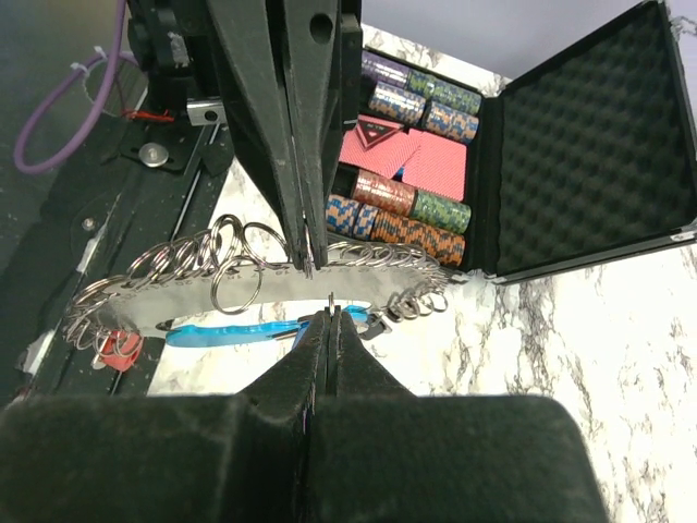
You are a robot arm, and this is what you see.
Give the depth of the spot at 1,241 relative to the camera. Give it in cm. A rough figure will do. 39
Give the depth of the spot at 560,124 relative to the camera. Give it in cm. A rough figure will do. 50
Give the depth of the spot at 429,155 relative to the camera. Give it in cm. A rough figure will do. 54
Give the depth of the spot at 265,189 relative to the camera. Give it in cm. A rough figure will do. 18
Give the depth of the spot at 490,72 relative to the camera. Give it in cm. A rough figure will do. 68
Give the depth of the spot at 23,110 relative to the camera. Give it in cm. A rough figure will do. 45
